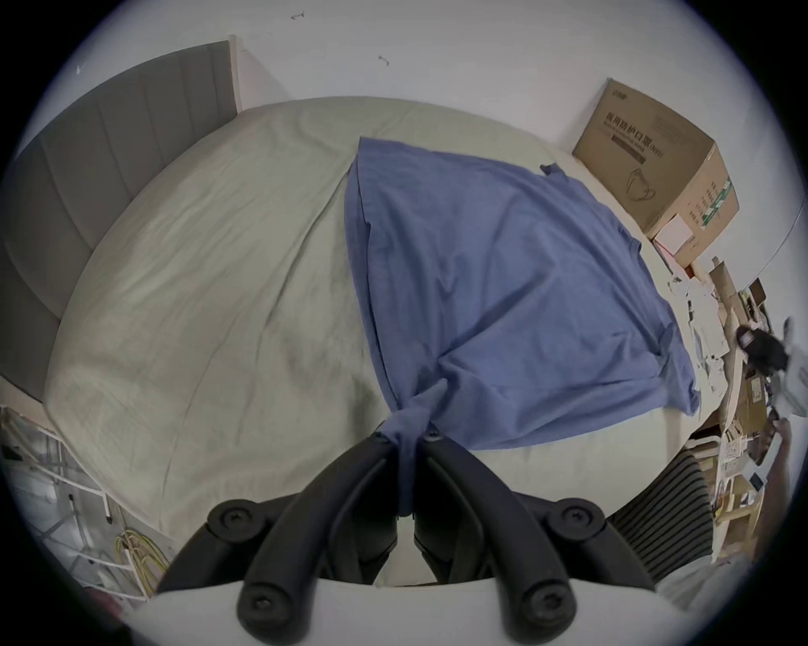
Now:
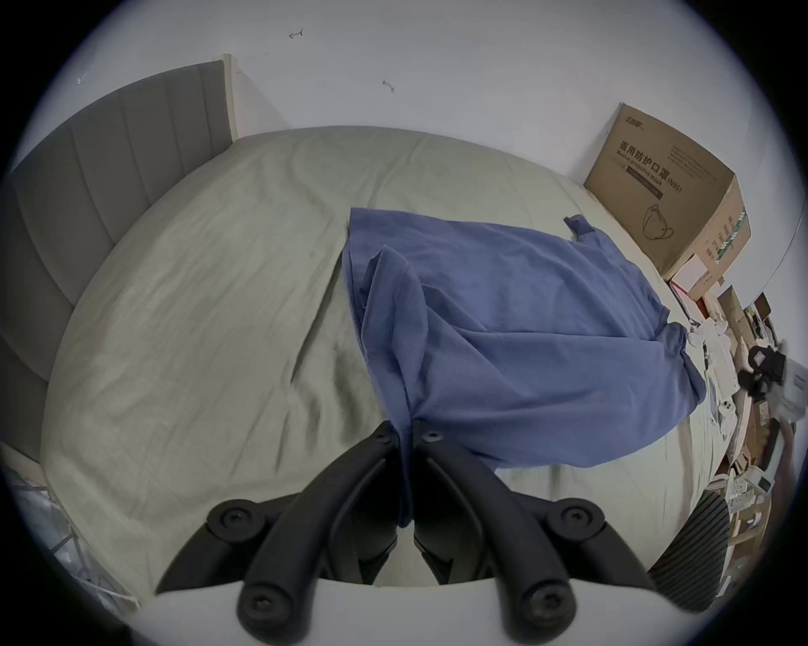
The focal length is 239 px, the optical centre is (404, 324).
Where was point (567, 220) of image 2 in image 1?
[543, 167]
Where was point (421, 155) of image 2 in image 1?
[413, 118]
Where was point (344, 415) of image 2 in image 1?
[344, 265]
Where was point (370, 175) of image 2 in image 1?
[368, 130]
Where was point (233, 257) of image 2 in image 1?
[256, 182]
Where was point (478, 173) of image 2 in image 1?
[464, 132]
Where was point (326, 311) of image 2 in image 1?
[334, 206]
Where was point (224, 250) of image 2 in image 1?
[247, 179]
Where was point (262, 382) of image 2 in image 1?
[281, 249]
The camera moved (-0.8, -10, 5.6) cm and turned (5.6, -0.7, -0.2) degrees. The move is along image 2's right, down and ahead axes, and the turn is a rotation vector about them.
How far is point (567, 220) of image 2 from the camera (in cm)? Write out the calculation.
In image 1: (543, 167)
Lens distortion: too large to triangulate
Depth by eye ≈ 41.3 cm
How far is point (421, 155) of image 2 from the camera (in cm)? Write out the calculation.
In image 1: (413, 118)
Lens distortion: too large to triangulate
Depth by eye ≈ 48.8 cm
